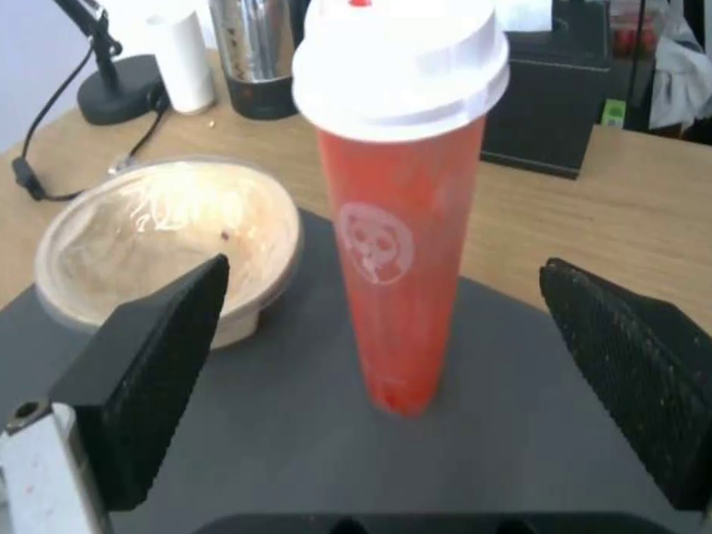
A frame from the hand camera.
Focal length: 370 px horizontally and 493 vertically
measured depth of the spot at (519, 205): 38.0 centimetres.
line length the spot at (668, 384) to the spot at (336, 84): 11.7 centimetres.
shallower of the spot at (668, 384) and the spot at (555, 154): The spot at (668, 384).
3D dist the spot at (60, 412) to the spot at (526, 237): 35.8 centimetres.
